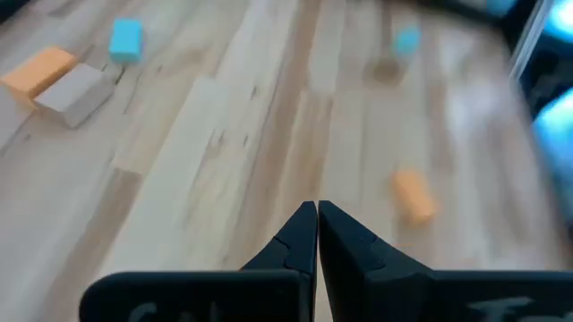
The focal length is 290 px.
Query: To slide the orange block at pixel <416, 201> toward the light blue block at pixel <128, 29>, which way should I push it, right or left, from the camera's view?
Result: left
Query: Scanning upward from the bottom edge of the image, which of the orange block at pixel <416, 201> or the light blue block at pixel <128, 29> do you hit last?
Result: the light blue block
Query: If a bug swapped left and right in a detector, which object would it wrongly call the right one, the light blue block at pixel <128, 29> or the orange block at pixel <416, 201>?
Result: the light blue block
